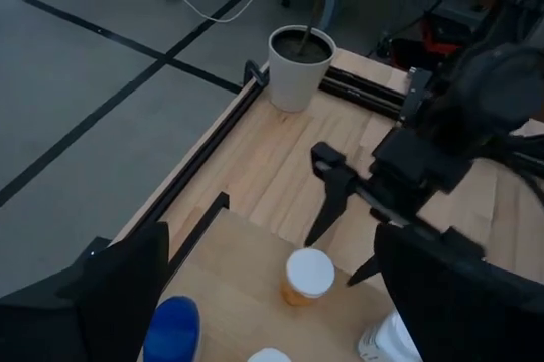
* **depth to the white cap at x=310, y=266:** 31.1 centimeters
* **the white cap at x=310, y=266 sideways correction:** 4.8 centimeters to the right
